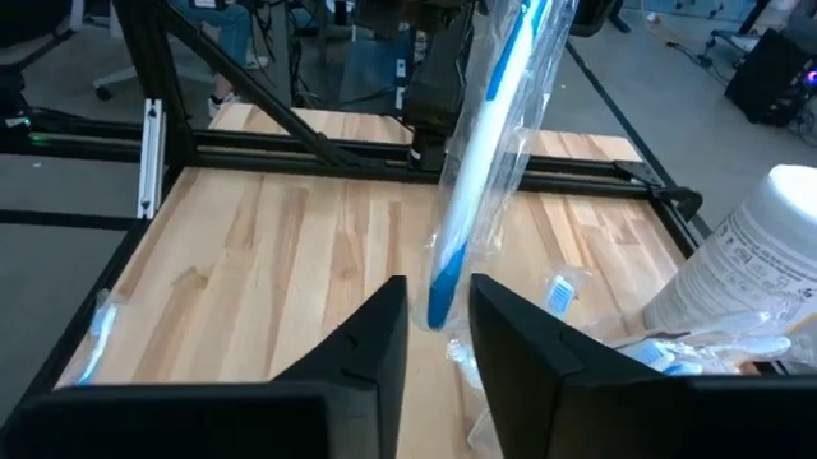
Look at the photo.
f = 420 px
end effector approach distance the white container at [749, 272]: 233 millimeters
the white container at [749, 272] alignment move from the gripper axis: right by 295 millimeters and down by 111 millimeters
